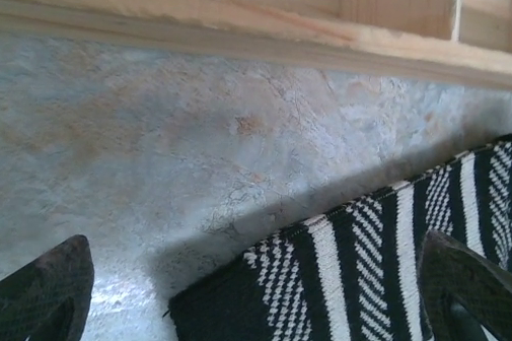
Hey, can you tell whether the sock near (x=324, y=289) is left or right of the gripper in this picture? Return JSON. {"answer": "right"}
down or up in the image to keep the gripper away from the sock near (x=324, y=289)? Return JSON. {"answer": "up"}
